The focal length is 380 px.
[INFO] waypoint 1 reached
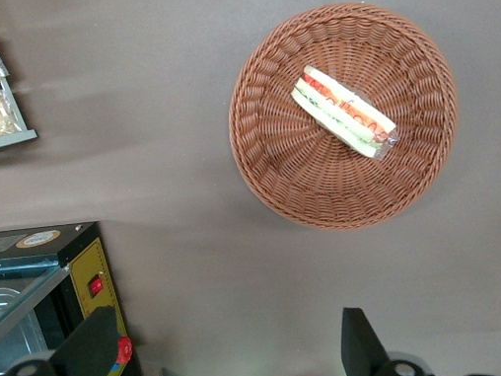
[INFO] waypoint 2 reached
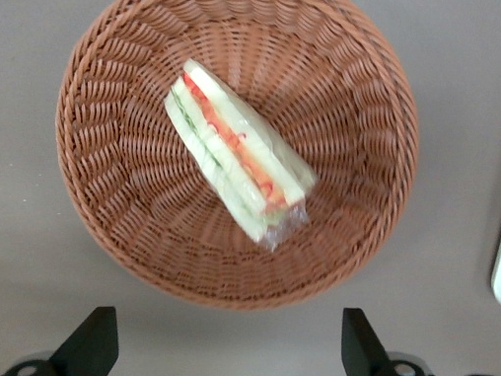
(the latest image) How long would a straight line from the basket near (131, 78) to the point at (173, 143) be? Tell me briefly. About 65 mm.
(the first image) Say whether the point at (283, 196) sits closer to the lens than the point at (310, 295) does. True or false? true
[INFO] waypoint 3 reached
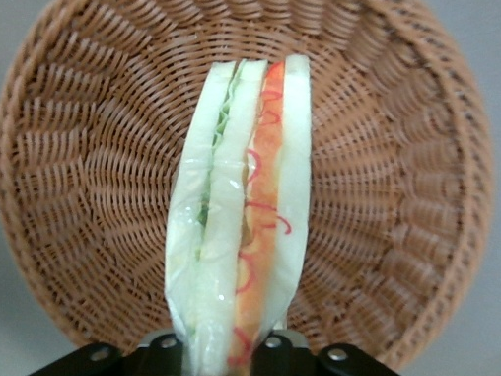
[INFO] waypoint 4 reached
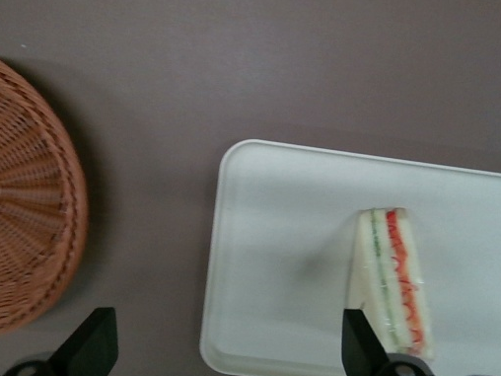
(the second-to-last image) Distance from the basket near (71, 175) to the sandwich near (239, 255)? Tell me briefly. approx 189 mm
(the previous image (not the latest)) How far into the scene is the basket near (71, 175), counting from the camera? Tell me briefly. 269 mm, roughly.
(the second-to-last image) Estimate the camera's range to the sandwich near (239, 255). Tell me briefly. About 126 mm.
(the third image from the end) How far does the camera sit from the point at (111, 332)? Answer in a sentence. I'd say 145 mm.
